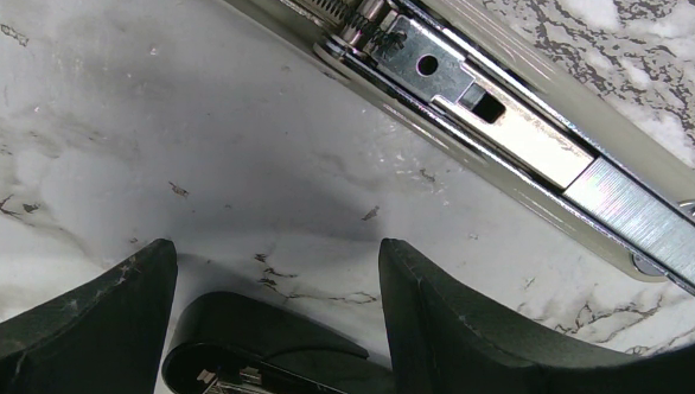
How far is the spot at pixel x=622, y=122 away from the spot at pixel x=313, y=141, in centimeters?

Approx. 8.7 centimeters

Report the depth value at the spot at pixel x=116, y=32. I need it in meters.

Approx. 0.113 meters

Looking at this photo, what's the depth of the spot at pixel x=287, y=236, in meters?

Approx. 0.153 meters

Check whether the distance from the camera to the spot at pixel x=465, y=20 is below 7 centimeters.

Nope

